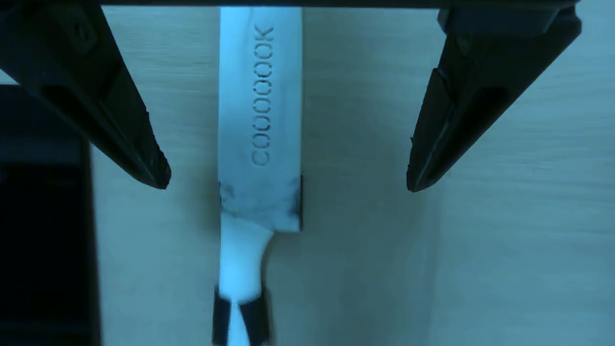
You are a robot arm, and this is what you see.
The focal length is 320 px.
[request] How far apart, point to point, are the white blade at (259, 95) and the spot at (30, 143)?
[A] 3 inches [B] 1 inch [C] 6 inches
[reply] [C] 6 inches
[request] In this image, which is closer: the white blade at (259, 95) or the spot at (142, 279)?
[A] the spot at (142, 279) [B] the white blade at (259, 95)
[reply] [B] the white blade at (259, 95)
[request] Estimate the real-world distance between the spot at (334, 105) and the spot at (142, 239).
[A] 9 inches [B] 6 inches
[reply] [B] 6 inches
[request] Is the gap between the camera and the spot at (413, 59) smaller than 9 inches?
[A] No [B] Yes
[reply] [B] Yes
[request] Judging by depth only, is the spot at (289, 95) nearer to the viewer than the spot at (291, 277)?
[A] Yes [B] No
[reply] [A] Yes
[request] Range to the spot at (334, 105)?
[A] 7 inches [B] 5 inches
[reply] [A] 7 inches
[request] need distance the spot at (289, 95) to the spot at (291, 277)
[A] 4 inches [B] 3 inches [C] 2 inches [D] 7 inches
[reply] [A] 4 inches
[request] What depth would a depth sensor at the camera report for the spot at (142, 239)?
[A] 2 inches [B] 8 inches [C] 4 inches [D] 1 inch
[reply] [B] 8 inches
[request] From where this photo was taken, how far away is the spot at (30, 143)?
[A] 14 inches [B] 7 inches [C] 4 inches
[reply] [B] 7 inches
